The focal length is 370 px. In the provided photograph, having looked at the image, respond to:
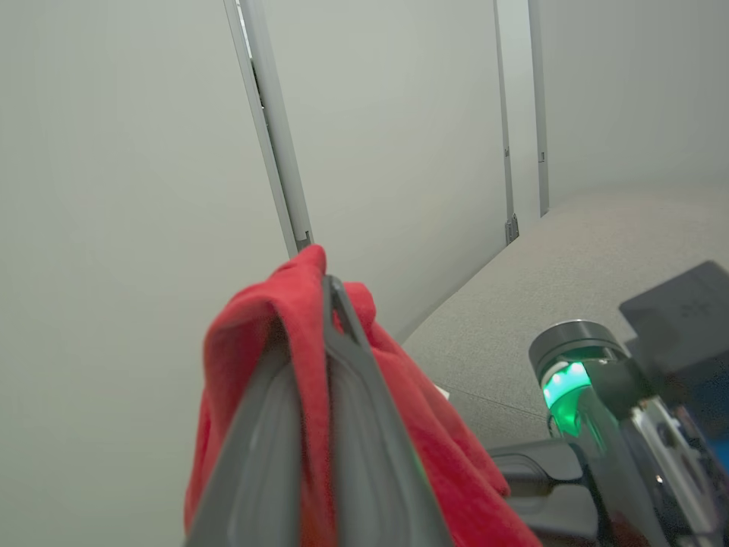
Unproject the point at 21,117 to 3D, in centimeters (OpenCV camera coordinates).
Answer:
(-40.6, -18.6, 37.7)

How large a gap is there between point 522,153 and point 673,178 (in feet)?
1.47

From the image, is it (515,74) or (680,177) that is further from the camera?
(515,74)

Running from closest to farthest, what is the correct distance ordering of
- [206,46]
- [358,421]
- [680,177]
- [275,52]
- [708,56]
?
[358,421], [206,46], [275,52], [708,56], [680,177]

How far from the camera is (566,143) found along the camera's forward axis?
126.9 centimetres

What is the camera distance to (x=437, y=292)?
1.20 metres

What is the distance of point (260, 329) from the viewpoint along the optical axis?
7.8 centimetres

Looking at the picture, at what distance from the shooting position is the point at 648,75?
1.06 m

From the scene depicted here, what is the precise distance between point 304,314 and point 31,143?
1.729 feet

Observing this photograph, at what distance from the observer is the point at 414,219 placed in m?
1.05

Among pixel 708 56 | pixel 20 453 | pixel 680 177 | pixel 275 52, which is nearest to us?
pixel 20 453

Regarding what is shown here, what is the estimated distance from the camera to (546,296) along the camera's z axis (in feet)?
2.00

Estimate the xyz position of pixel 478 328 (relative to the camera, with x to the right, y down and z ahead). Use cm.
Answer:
(17.1, 8.2, 58.0)

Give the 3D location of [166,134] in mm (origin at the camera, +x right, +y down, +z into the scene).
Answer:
(-294, -207, 511)

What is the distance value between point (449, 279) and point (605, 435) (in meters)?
1.12

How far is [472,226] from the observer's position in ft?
4.37

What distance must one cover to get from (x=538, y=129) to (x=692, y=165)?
43.8cm

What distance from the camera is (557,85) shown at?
1.20 m

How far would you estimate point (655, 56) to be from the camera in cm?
102.5

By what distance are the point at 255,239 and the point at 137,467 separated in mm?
411

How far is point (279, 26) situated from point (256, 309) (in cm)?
73.2

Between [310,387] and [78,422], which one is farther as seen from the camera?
[78,422]

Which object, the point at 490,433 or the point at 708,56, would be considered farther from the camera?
the point at 708,56
